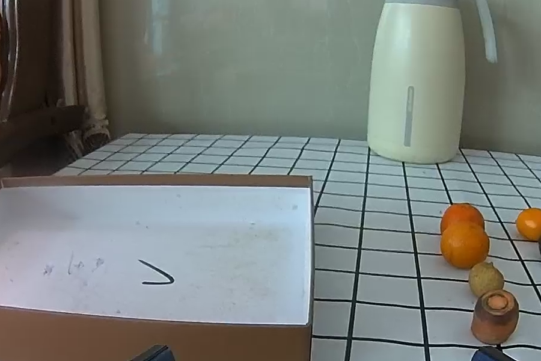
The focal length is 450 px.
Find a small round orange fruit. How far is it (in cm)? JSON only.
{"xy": [466, 242], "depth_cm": 33.3}
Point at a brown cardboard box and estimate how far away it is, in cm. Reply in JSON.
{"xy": [65, 275], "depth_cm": 31.1}
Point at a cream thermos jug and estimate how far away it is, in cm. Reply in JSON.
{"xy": [416, 95], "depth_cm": 54.5}
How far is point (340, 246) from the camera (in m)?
0.378
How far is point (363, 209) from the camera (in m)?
0.448
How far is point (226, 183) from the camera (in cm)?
38.7
